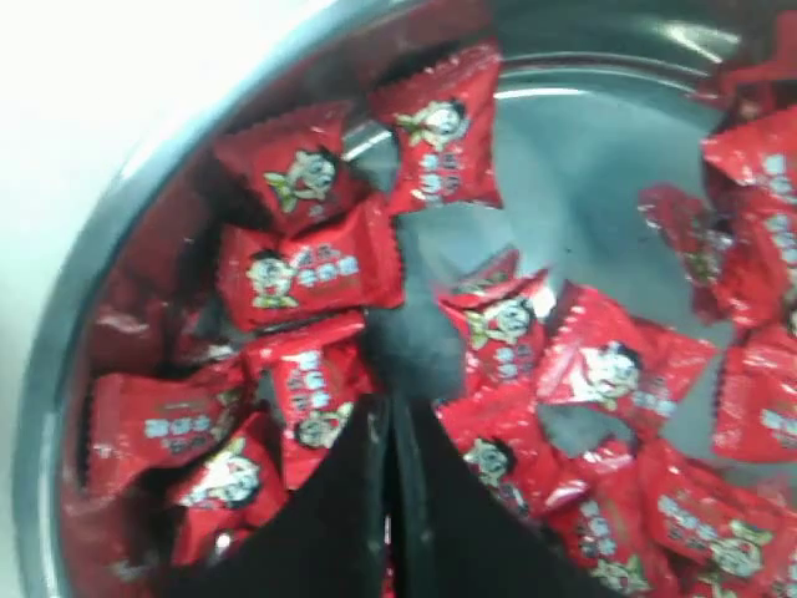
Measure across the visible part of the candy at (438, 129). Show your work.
True span ~ 3.0 cm
Opposite edges: (434, 66), (443, 203)
Span in pixels = sqrt((443 - 434)**2 + (203 - 66)**2) = 137 px
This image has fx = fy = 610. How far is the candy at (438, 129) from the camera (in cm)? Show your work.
Distance from the camera = focal length * true span / span in pixels = 610 * 3.0 / 137 = 13.4 cm
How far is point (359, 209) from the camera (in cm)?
14.4
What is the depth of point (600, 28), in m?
0.133
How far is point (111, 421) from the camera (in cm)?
13.2
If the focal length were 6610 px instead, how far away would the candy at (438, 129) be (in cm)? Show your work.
Distance from the camera = focal length * true span / span in pixels = 6610 * 3.0 / 137 = 144.7 cm
